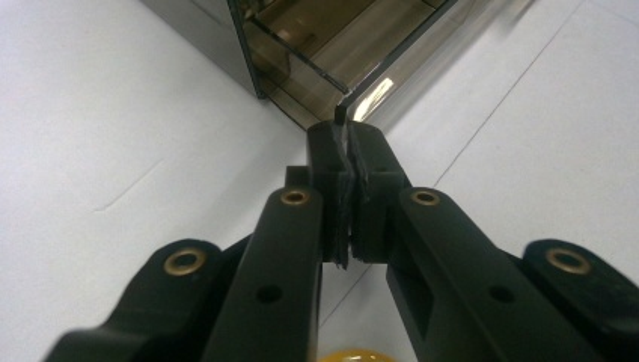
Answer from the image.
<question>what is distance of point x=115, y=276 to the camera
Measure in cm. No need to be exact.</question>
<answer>11 centimeters</answer>
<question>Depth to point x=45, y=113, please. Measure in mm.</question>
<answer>126 millimeters</answer>
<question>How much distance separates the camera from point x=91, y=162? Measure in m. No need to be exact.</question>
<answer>0.12 meters</answer>
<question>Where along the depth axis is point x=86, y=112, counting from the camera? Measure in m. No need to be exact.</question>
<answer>0.13 meters</answer>
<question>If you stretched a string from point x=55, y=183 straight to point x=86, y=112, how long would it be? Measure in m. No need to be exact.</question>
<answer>0.03 meters</answer>
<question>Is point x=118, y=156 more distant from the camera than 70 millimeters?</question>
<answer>yes</answer>
